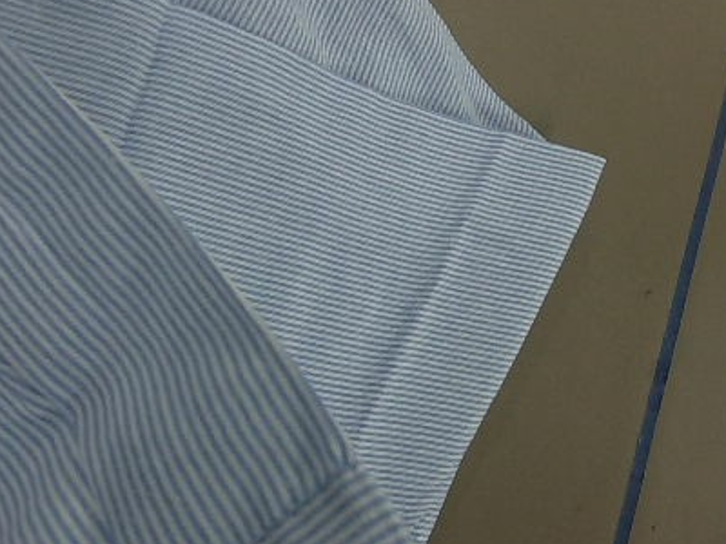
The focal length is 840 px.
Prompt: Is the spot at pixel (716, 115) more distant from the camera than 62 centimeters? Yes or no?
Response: No

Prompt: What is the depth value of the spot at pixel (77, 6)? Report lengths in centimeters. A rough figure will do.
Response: 27 centimeters

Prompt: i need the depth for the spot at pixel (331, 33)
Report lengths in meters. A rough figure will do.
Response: 0.33 meters

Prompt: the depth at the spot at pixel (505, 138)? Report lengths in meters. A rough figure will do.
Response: 0.35 meters

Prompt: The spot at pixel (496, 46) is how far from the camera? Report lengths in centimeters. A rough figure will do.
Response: 38 centimeters

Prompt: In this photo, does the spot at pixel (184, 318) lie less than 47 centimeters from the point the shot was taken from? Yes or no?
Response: Yes

